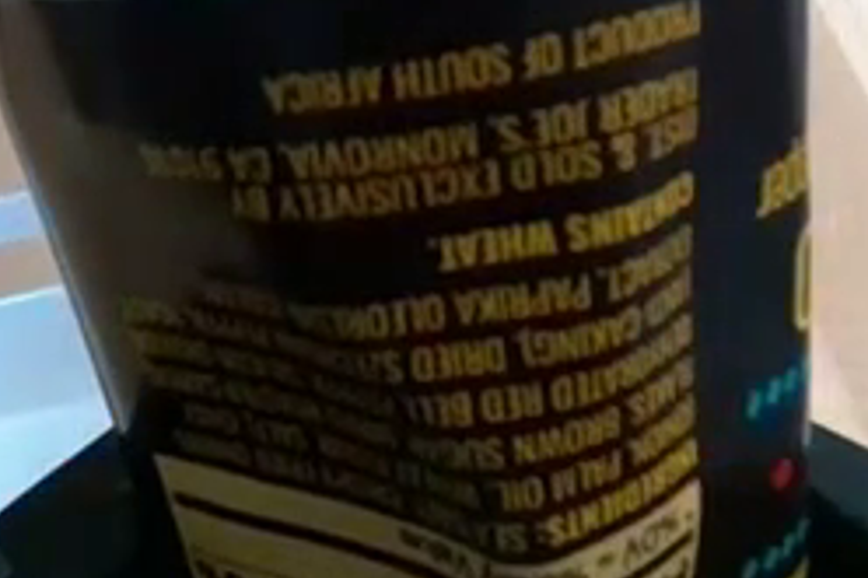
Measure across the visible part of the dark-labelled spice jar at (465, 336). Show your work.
Physical size ≈ 4.3 cm
Opposite edges: (82, 336), (806, 336)
Apparent size = 806 - 82 = 724 px
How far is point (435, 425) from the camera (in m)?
0.061
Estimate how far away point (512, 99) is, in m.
0.051
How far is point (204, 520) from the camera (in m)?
0.074
